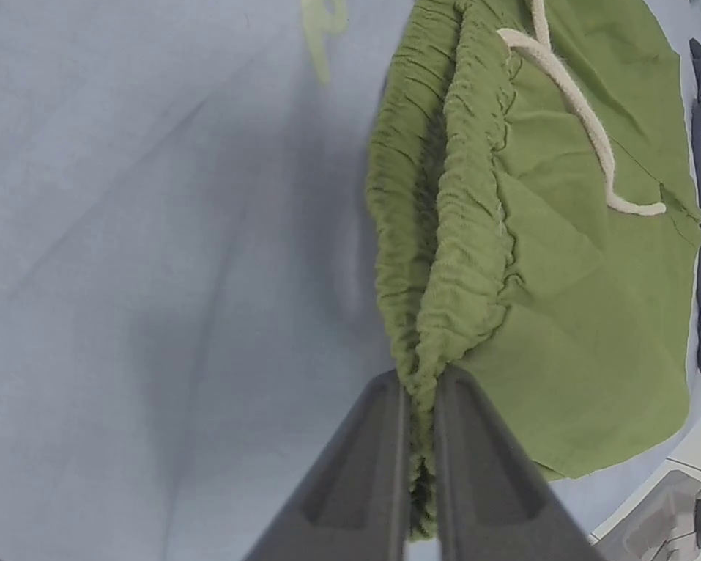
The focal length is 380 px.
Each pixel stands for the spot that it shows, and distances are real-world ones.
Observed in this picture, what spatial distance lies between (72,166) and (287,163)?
0.063 meters

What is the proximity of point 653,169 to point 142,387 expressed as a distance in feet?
1.085

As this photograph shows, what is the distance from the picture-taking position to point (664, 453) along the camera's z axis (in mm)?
396

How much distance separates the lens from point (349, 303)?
0.136 metres

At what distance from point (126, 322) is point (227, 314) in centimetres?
2.9

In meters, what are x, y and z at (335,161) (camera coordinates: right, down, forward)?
(-0.006, -0.040, 0.126)

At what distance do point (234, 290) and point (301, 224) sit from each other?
3.0 centimetres

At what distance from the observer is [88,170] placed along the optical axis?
9.0 cm

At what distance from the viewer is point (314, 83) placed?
0.118 meters

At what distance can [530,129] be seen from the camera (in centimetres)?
12.6

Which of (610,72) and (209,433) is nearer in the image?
(209,433)

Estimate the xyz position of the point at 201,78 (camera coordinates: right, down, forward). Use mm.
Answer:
(-47, -57, 100)

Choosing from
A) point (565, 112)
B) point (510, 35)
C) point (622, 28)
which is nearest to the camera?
point (510, 35)

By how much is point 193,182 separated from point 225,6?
0.057 m

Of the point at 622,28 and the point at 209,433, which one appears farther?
the point at 622,28

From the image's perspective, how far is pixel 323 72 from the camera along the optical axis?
11.9 cm

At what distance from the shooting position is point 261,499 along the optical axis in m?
0.127

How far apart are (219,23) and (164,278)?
0.256 feet

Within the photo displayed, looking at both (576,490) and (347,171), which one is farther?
(576,490)

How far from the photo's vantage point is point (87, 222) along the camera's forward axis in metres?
0.092

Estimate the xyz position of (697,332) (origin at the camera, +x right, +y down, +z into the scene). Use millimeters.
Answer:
(514, 113, 439)

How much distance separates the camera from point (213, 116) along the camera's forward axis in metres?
0.104

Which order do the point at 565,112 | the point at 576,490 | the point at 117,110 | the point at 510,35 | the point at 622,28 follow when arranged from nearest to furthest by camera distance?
1. the point at 117,110
2. the point at 510,35
3. the point at 565,112
4. the point at 622,28
5. the point at 576,490
